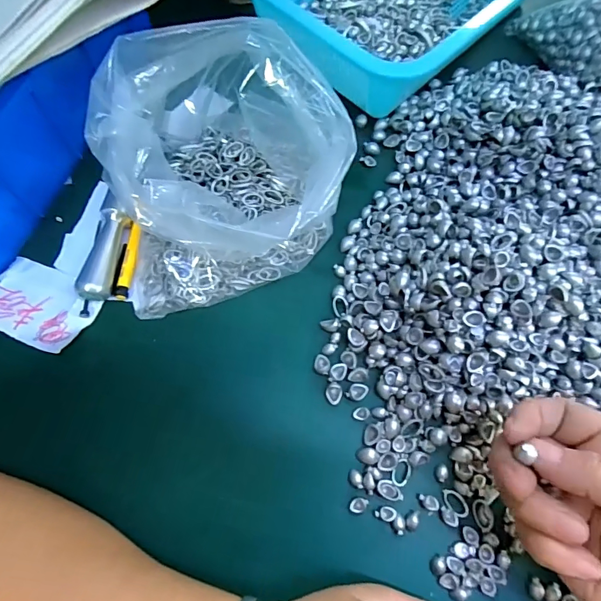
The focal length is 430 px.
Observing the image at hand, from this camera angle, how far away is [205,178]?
29.3 cm

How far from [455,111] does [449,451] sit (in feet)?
0.802

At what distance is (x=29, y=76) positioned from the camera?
0.848 feet

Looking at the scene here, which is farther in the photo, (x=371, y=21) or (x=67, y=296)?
(x=371, y=21)

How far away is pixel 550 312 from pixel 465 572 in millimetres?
155

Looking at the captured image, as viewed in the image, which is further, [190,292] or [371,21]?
[371,21]

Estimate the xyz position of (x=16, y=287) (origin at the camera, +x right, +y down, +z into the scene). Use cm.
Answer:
(-19.5, -0.9, 29.3)

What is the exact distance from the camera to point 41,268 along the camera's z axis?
0.295 meters

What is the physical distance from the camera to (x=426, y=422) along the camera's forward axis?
0.865 ft

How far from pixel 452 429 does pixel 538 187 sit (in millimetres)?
175

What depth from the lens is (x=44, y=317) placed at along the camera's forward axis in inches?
11.25

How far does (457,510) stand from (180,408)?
177mm

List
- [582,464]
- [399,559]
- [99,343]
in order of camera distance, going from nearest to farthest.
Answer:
[582,464]
[399,559]
[99,343]

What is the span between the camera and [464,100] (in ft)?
1.080

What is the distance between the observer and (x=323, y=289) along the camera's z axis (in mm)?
298

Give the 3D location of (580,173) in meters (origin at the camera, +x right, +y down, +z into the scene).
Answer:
(0.190, -0.086, 0.293)

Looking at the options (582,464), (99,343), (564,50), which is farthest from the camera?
(564,50)

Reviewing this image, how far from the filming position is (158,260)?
0.935ft

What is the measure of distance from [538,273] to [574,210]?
0.062m

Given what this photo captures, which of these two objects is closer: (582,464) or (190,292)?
(582,464)

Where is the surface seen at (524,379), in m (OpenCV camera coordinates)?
(0.134, 0.047, 0.260)

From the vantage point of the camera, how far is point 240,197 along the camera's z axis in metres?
0.289

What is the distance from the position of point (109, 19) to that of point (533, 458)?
0.339m
